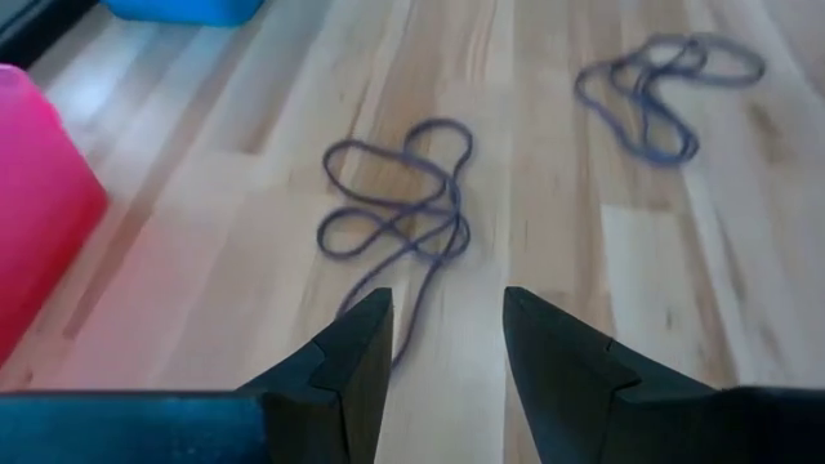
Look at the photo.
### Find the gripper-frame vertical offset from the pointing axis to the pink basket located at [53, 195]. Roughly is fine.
up: 1 centimeter

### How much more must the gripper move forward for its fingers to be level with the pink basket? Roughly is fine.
8 centimeters

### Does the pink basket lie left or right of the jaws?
left

